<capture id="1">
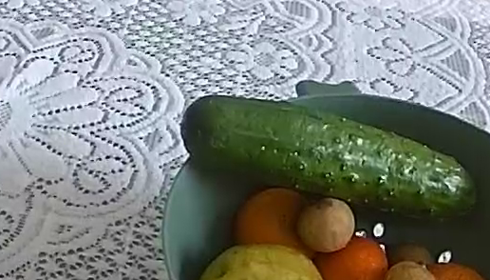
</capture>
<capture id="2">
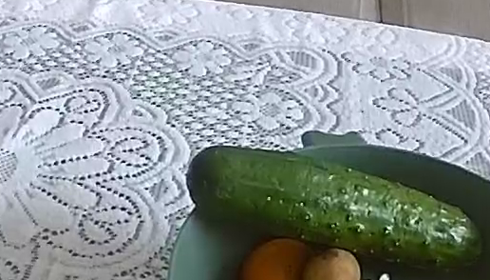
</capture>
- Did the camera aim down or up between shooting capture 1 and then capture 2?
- up
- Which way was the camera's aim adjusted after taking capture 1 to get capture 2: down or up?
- up
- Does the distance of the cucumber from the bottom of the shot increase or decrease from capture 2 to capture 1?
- increase
